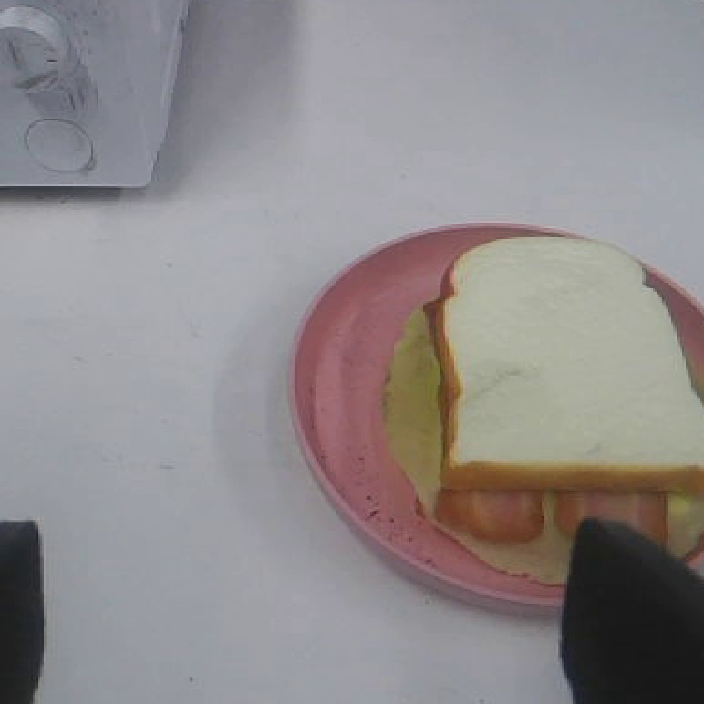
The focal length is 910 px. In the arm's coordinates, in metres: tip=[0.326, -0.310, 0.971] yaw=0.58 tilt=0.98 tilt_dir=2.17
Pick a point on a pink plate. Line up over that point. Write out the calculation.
Pink plate: pixel (352, 325)
Spot straight below the gripper: below the picture
Gap right in the picture ≈ 0.026 m
Gap up in the picture ≈ 0.233 m
Picture right, in the arm's axes = (cos(yaw), sin(yaw)) = (cos(0.58), sin(0.58)) = (0.836, 0.548)
Picture up, in the arm's axes = (-sin(yaw), cos(yaw)) = (-0.548, 0.836)
Move = gap right × picture right + gap up × picture up = 0.026 × (0.836, 0.548) + 0.233 × (-0.548, 0.836) = (-0.106, 0.209) m
Target = tip + move = (0.326, -0.310) + (-0.106, 0.209) = (0.220, -0.101) m
Distance to move = √((-0.106)² + 0.209²) = 0.234 m
Lined up to begin with (within 0.02 m)? 0.234 ≥ 0.02, so no
